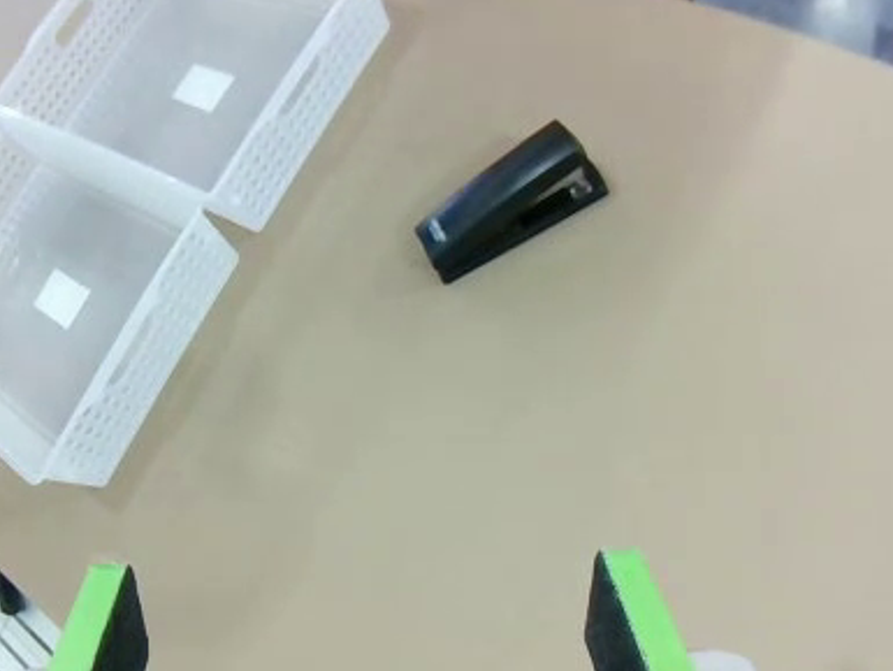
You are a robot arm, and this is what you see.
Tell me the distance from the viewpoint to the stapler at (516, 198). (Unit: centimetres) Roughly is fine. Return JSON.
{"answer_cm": 48}
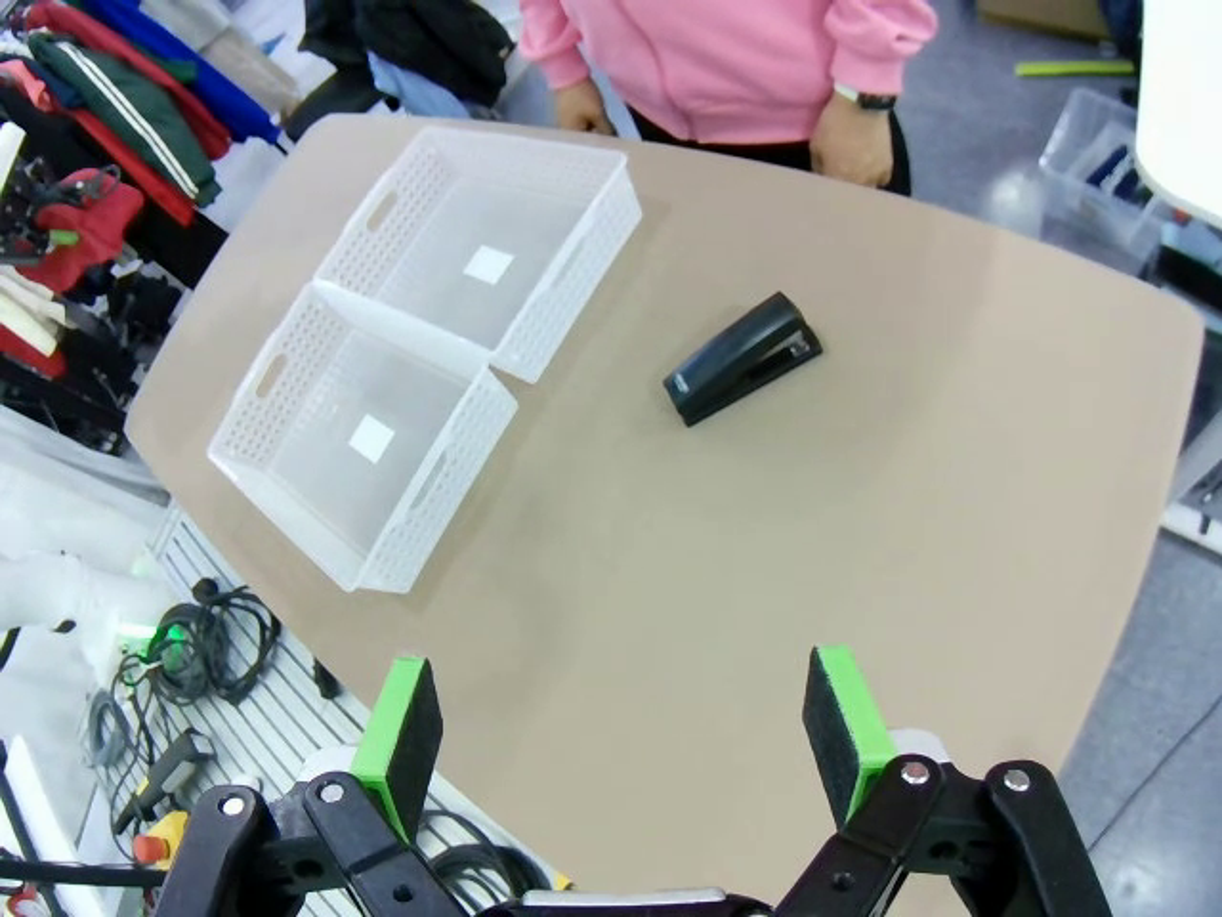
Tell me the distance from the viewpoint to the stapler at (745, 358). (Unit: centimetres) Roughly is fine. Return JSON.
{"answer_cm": 48}
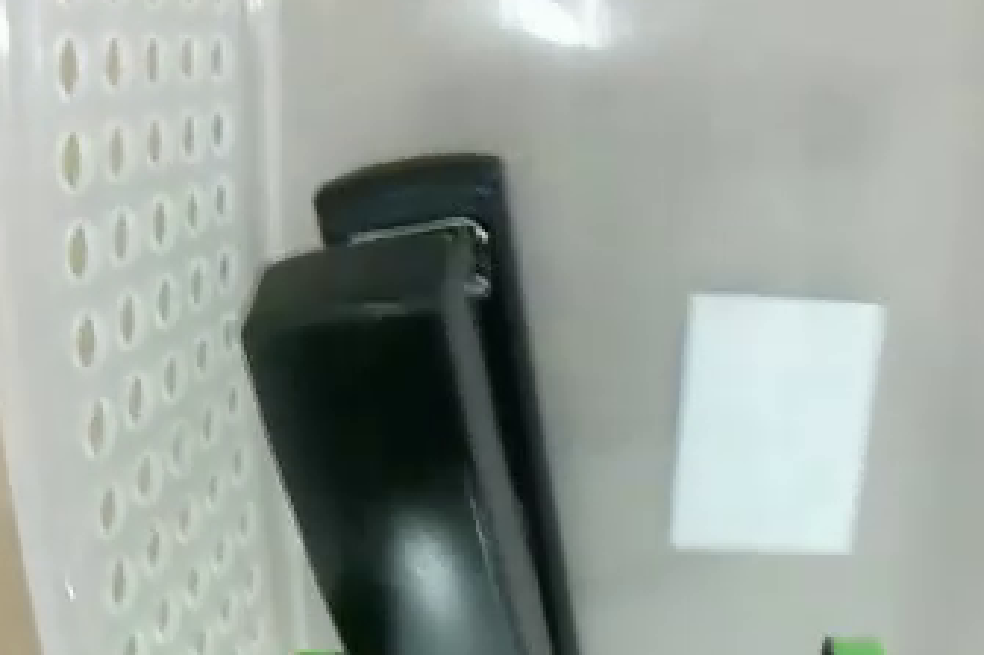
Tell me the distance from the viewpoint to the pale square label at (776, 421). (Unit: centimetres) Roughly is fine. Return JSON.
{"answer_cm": 20}
